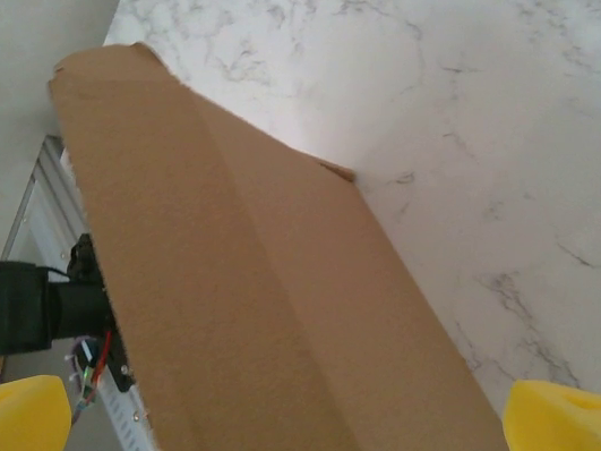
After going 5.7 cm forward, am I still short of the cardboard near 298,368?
no
